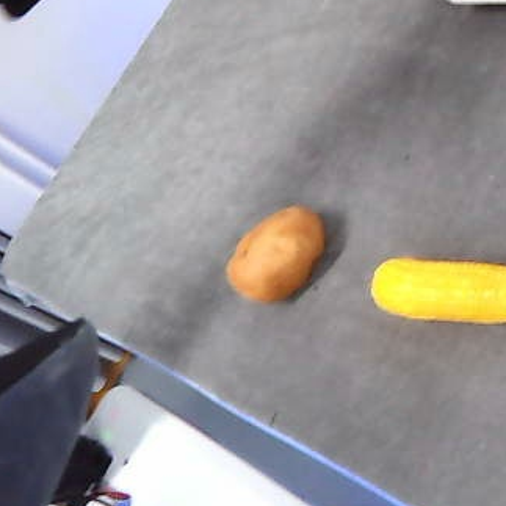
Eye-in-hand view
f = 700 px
Before grasping, the arm should get the yellow corn cob into the image centre. Should the camera yaw left or right? right
If this image were displayed mirrored, would the yellow corn cob show up on the right or left half? left
